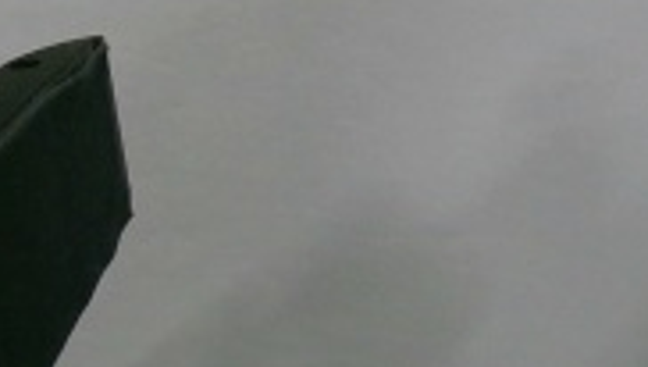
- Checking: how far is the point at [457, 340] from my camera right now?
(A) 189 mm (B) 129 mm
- B
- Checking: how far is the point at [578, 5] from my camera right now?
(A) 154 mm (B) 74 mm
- A
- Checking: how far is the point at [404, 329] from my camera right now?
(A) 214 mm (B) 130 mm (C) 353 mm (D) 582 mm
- B
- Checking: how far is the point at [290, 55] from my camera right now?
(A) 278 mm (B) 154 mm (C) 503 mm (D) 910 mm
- B
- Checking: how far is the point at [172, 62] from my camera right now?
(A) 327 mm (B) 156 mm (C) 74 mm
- B
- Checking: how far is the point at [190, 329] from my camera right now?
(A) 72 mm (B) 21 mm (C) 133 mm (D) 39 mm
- C
